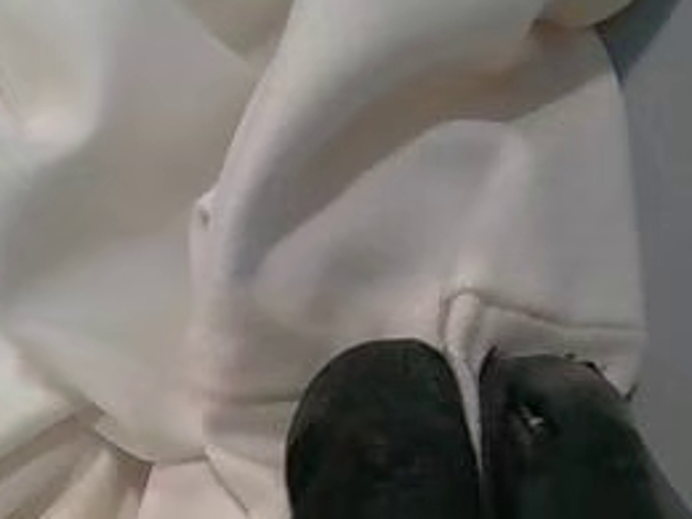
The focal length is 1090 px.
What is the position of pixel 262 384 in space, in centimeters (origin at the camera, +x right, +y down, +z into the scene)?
(-0.8, 1.2, 10.2)

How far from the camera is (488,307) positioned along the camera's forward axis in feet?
0.35

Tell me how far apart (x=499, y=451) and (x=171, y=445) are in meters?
0.04

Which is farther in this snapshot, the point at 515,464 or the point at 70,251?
the point at 70,251

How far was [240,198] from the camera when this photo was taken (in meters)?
0.10

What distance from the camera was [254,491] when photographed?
10.4 centimetres

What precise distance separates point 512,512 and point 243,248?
0.133 feet

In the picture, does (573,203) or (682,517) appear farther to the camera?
(573,203)

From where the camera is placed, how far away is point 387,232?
0.353 ft

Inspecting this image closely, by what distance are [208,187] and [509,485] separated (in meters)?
0.06

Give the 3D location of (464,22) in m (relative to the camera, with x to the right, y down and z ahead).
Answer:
(0.011, -0.023, 0.105)

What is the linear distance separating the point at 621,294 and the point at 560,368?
0.02 metres

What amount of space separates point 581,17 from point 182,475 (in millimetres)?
67

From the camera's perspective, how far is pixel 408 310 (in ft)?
0.34

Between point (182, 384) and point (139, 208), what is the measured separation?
0.02 metres

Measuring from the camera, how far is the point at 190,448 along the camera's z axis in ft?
0.36

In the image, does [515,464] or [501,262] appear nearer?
[515,464]

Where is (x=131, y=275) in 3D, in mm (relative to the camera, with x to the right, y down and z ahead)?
(-23, 2, 114)

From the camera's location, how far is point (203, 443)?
107 millimetres

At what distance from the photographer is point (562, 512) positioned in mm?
66

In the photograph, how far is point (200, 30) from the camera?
4.59 inches
